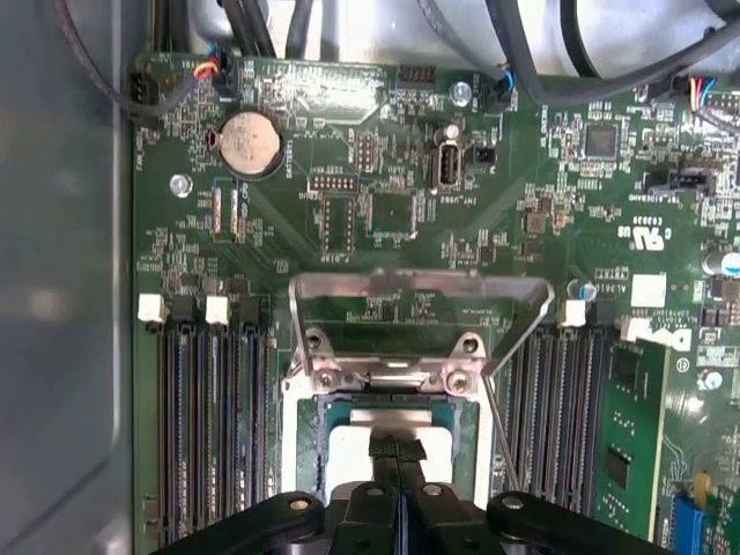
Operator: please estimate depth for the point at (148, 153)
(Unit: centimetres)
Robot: About 15.5 centimetres.
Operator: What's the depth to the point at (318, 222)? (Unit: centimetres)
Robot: About 16.0 centimetres.
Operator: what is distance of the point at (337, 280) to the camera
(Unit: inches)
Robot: About 6.3 inches.
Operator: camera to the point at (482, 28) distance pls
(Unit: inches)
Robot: About 6.7 inches.
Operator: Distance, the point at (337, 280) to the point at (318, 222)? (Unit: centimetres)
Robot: About 2.1 centimetres.
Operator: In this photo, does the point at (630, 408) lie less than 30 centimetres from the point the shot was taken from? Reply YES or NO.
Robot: YES.
